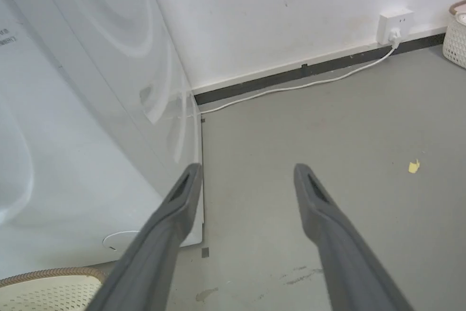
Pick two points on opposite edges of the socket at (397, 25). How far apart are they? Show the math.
Real size: about 11.4 cm
Endpoints: (378, 29), (413, 22)
Size in pixels = sqrt((413 - 378)^2 + (29 - 22)^2) = 36 px
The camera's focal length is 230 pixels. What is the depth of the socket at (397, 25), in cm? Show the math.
Depth = focal length * real size / size in pixels = 230 * 11.4 / 36 = 72.8 cm
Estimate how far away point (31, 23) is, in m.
0.171
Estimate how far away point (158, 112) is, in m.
0.409
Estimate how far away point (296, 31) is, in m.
0.714
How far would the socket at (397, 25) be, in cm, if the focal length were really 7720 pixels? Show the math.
Depth = focal length * real size / size in pixels = 7720 * 11.4 / 36 = 2444.7 cm
